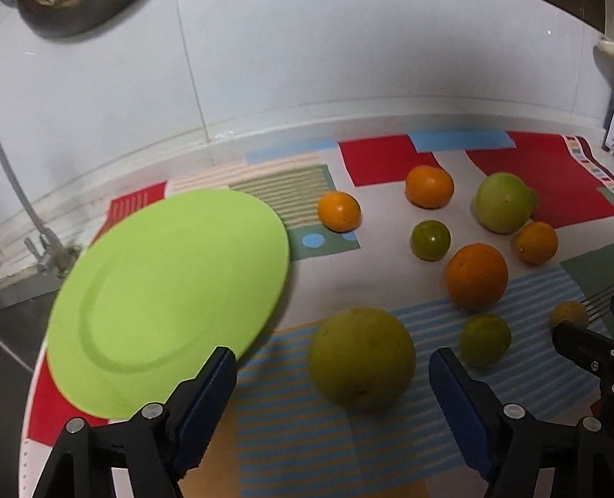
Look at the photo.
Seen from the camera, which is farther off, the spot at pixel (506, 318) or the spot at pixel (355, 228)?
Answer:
The spot at pixel (355, 228)
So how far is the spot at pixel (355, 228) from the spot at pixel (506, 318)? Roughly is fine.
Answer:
13 cm
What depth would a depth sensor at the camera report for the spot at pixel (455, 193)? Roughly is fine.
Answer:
26 cm
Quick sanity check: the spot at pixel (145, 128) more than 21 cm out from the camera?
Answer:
Yes
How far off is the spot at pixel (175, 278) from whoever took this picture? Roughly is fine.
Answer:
22 cm
